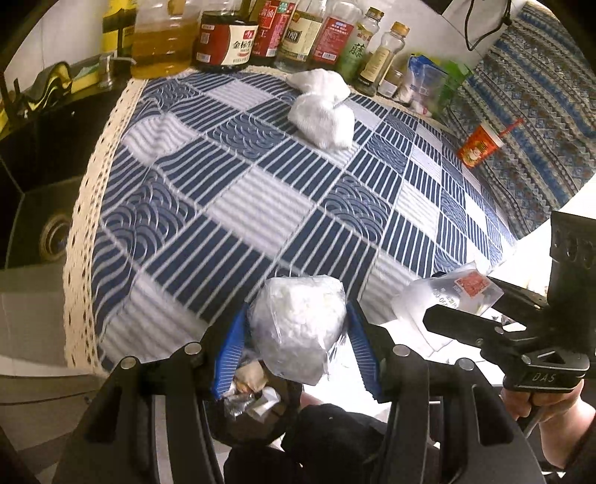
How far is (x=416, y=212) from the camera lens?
0.273 meters

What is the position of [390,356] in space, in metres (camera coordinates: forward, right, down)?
(0.072, 0.033, 0.039)

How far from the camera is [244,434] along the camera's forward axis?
1.211 feet

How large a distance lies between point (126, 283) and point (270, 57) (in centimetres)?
43.8

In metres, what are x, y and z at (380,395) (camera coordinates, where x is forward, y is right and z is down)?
(0.062, 0.027, 0.049)

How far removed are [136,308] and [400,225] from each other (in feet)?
0.891

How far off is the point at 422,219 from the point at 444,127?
529 millimetres

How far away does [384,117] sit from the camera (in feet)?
1.248

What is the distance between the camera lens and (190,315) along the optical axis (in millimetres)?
140

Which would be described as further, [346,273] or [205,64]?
[205,64]

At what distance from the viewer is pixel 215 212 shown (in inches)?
7.12

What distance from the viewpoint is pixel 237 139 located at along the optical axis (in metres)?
0.226

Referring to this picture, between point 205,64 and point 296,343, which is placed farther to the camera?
point 205,64

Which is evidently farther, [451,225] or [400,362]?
[451,225]

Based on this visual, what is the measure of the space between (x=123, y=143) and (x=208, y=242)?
160 mm

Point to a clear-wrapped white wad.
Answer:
(298, 328)

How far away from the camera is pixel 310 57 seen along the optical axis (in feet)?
1.090

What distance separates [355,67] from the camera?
377 mm
